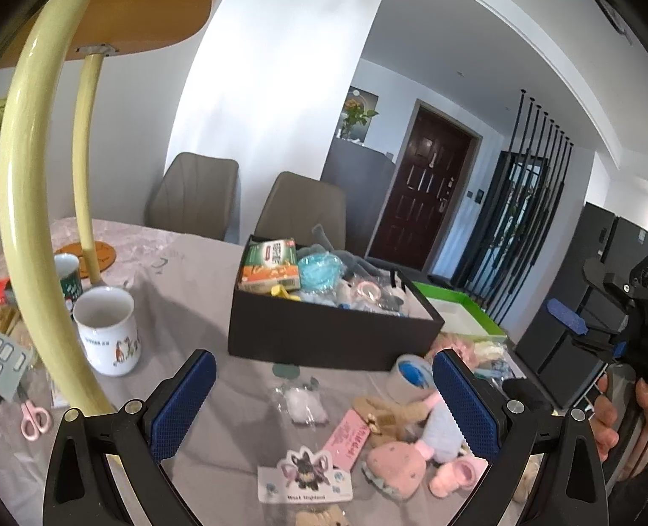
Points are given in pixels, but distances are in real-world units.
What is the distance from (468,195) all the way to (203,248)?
335.3cm

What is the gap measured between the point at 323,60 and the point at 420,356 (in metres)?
1.431

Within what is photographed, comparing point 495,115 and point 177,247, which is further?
point 495,115

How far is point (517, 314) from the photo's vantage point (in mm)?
2188

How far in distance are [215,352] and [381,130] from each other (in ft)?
9.395

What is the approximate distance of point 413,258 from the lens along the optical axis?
341.6 centimetres

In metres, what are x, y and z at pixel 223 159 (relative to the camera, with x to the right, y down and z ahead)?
(-0.518, -0.545, 1.217)

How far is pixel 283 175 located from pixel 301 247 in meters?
0.895

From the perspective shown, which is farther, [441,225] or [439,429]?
[441,225]

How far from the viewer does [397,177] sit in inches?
116.59

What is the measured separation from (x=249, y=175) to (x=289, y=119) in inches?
14.35

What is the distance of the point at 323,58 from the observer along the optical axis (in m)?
1.083

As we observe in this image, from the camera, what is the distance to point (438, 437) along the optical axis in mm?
245

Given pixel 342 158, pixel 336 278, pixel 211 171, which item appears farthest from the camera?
pixel 342 158

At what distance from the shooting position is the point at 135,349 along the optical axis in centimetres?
23.6

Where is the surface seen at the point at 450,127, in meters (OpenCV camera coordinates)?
(1.597, -1.744, 2.720)

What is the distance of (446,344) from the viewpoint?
0.408 meters

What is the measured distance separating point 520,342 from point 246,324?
2.820m

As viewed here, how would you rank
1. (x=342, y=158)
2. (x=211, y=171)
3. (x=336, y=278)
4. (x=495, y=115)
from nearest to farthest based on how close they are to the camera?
(x=336, y=278), (x=211, y=171), (x=342, y=158), (x=495, y=115)

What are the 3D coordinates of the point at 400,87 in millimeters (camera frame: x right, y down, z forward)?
(850, -1991, 2377)

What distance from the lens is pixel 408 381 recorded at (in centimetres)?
33.9

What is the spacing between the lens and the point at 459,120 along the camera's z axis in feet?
8.434

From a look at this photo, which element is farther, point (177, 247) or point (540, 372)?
point (540, 372)
